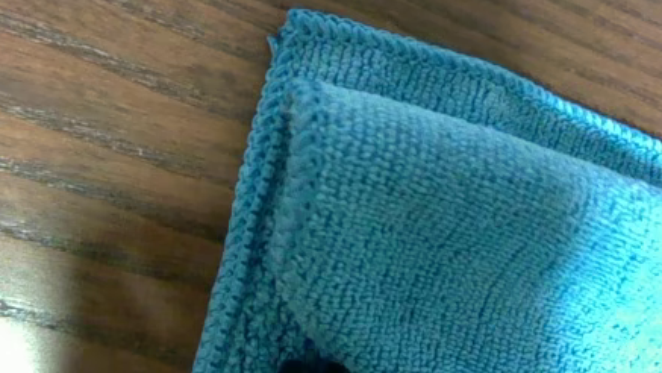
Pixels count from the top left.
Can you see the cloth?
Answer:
Yep.
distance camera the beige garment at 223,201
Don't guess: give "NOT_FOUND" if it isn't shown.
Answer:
NOT_FOUND
